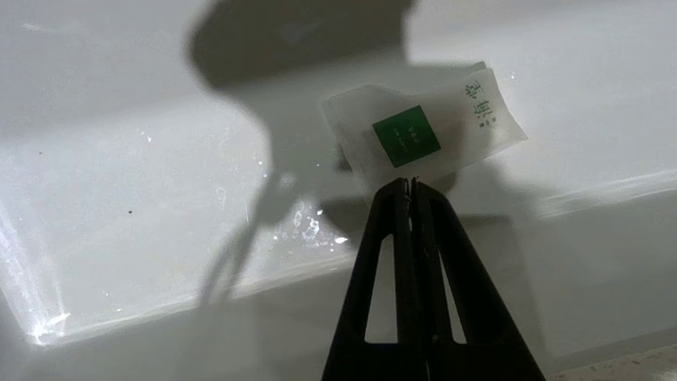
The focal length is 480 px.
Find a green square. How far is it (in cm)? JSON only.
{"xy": [403, 130], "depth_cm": 25.2}
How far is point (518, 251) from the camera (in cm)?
26.5
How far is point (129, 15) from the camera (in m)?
0.24
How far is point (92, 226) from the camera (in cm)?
26.8
